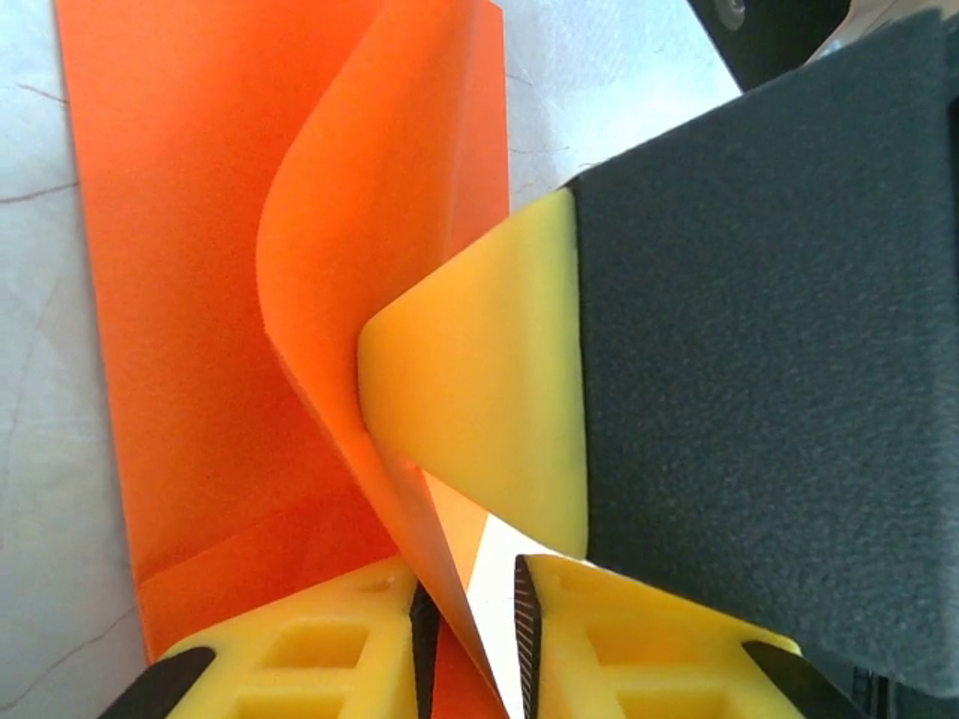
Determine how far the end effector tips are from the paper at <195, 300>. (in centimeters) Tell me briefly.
About 6.0cm straight-line.
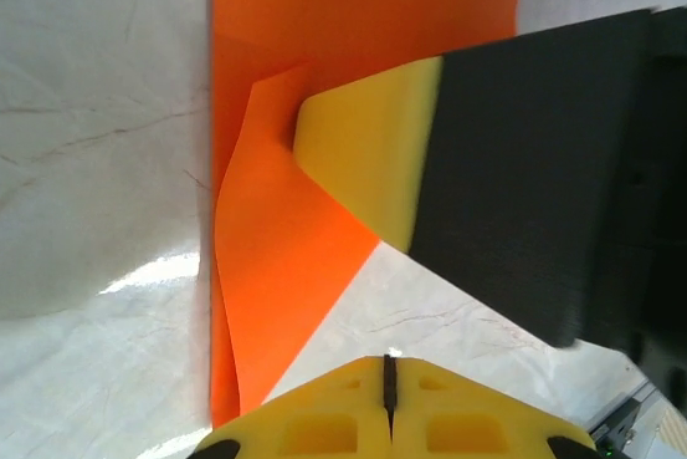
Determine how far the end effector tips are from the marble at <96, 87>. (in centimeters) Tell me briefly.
About 7.5cm straight-line.
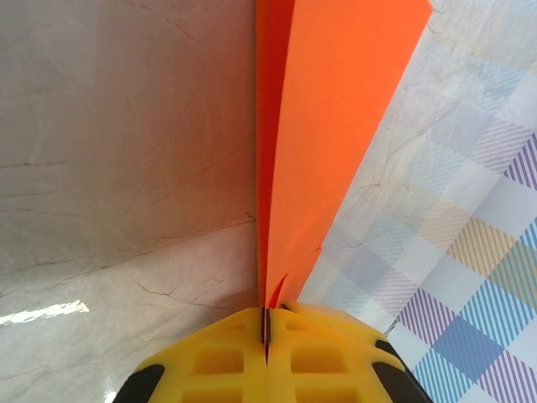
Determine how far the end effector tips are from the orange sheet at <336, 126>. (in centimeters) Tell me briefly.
About 7.0cm straight-line.
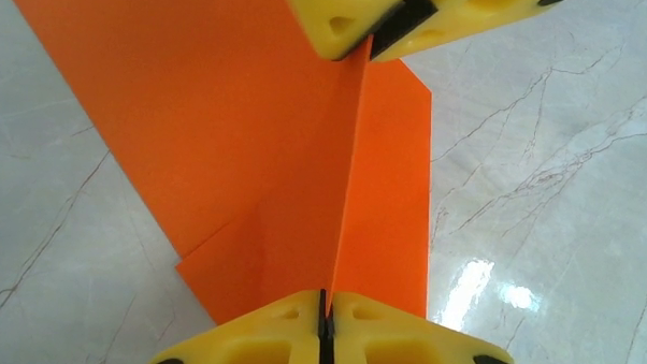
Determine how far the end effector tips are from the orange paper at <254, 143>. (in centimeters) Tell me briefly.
About 5.7cm straight-line.
